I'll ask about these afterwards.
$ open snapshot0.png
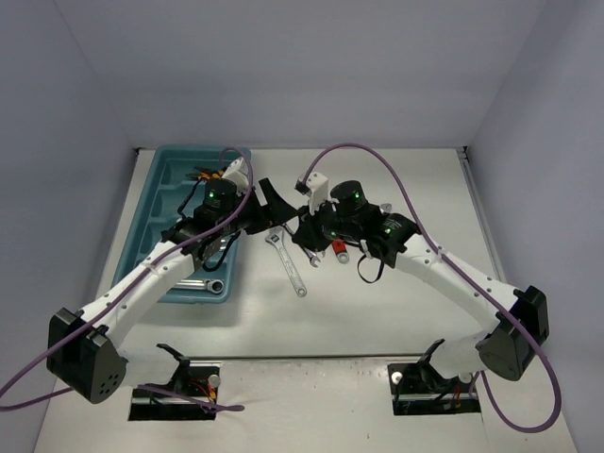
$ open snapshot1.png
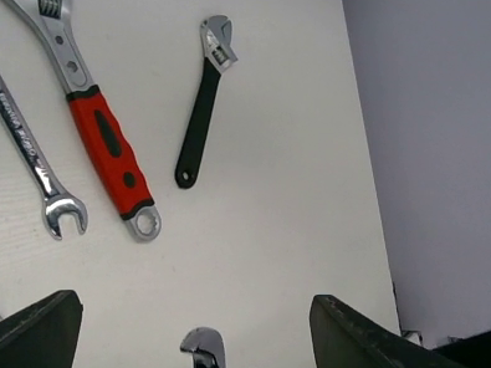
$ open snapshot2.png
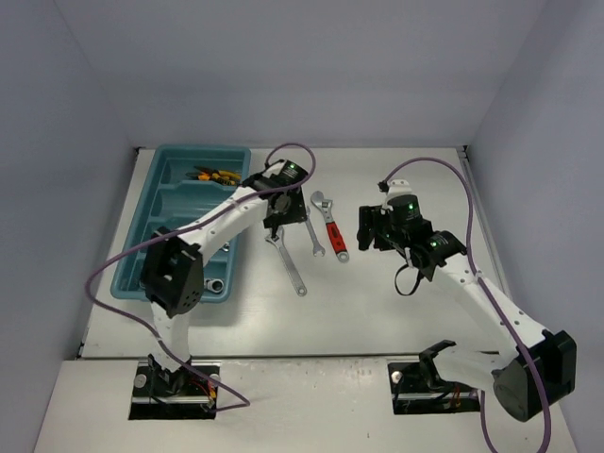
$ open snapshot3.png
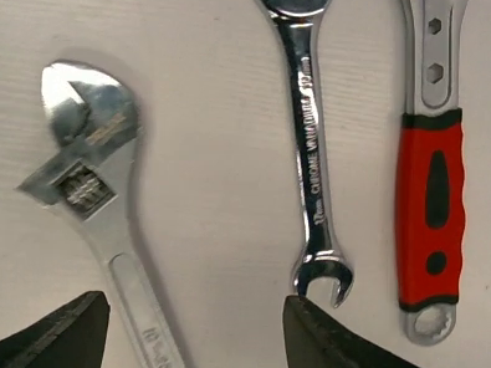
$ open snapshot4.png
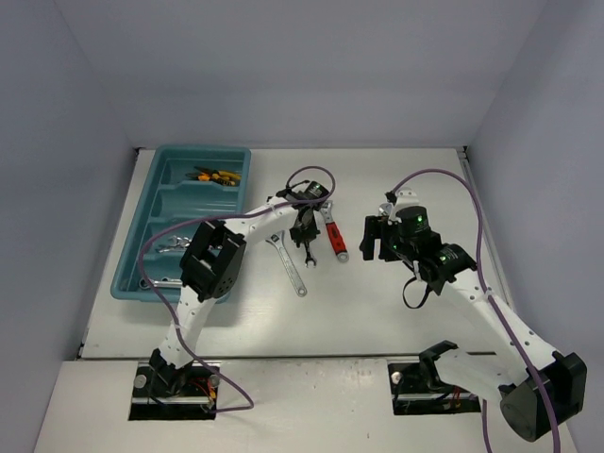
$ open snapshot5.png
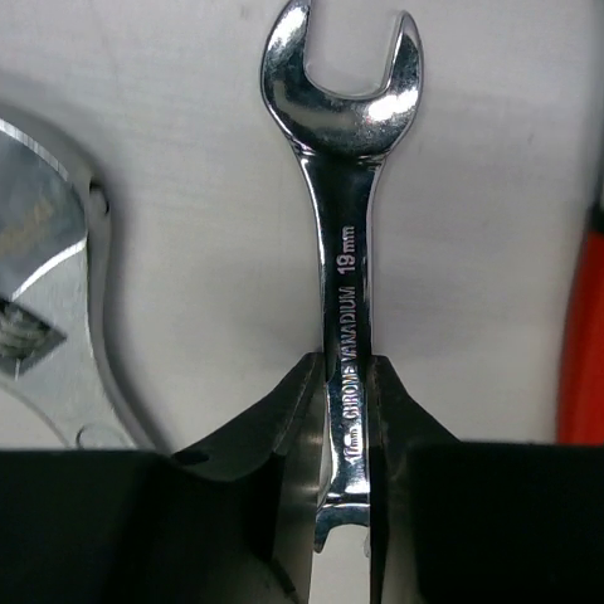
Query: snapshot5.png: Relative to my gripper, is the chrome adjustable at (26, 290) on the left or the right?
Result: Left.
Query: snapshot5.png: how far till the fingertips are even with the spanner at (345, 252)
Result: 1 centimetre.
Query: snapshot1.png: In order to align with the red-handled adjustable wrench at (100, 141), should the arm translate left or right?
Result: Left.
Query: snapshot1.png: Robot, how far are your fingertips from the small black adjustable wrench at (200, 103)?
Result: 35 centimetres.
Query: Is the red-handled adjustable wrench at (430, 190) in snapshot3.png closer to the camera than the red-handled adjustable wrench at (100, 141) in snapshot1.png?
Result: Yep.
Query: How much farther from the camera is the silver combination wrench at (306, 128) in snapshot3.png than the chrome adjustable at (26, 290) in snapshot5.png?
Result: 12 centimetres.
